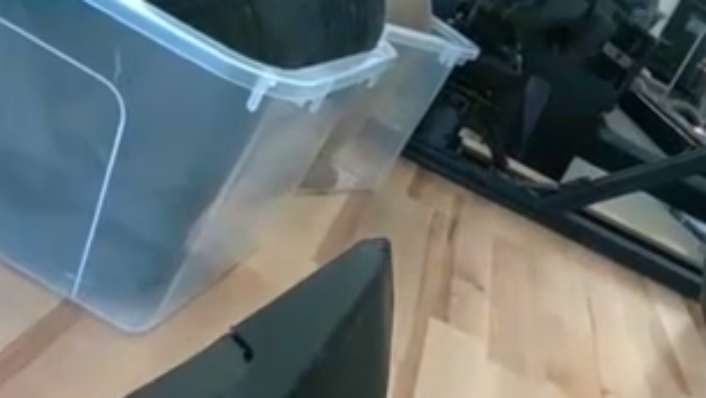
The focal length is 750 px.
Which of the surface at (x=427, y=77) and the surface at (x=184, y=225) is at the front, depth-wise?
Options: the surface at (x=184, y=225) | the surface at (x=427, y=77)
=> the surface at (x=184, y=225)
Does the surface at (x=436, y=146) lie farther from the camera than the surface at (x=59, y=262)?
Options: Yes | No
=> Yes
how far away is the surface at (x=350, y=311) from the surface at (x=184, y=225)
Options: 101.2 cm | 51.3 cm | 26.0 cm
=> 26.0 cm
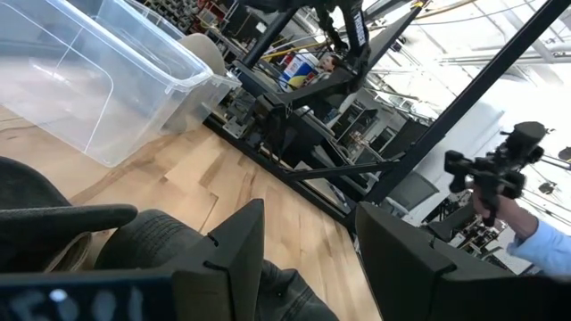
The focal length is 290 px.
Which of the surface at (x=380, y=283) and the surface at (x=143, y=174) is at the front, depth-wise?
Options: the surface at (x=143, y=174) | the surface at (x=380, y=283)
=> the surface at (x=380, y=283)
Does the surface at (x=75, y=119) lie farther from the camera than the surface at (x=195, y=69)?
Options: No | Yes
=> No
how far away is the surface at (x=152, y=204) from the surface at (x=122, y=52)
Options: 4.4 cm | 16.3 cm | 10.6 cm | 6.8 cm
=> 16.3 cm
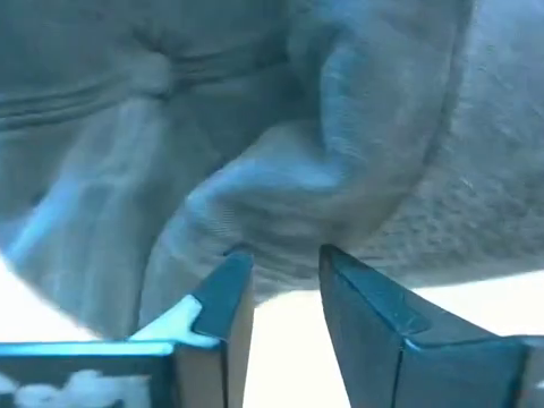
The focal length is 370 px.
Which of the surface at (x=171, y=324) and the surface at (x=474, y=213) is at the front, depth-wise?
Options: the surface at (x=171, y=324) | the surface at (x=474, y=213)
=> the surface at (x=171, y=324)
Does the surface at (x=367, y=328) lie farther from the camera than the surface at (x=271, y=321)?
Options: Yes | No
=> No
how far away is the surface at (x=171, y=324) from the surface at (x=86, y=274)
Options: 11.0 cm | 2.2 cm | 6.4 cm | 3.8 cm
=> 11.0 cm
